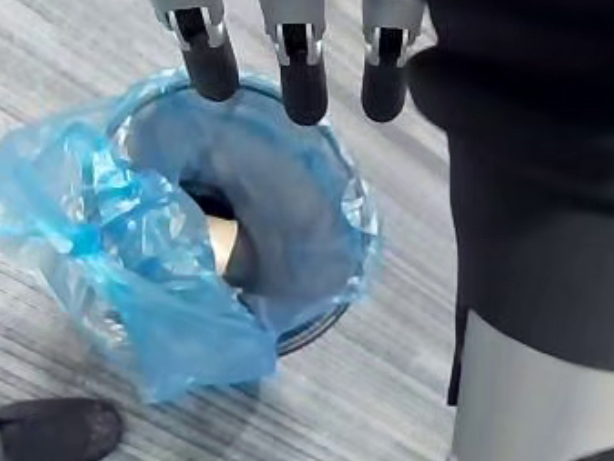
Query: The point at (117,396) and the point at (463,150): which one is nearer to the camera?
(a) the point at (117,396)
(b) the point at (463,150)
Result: b
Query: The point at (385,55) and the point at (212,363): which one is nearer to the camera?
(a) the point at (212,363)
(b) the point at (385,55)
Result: b
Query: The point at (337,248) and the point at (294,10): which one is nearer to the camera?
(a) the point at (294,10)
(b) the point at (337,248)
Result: a
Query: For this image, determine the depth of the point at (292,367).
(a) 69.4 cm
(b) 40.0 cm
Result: a
